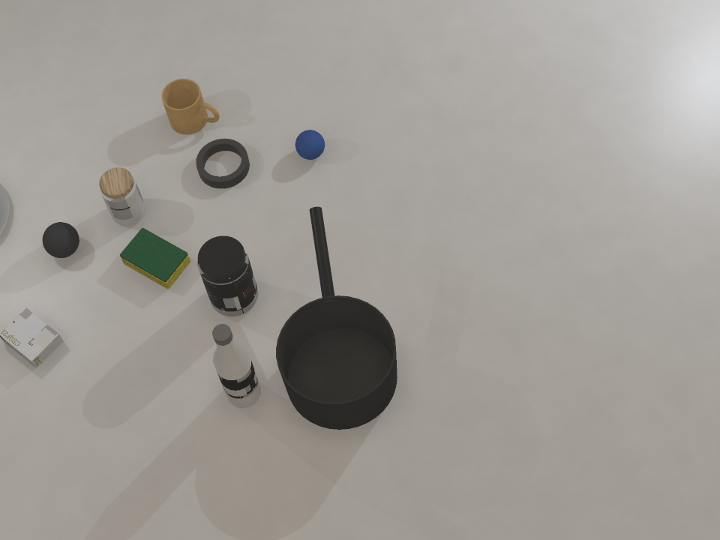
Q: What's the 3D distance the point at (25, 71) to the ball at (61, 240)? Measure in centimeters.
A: 47 centimeters.
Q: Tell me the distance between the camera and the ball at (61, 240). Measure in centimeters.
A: 227 centimeters.
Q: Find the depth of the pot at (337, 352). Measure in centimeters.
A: 218 centimeters.
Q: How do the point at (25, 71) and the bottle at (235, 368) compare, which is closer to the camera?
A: The bottle at (235, 368).
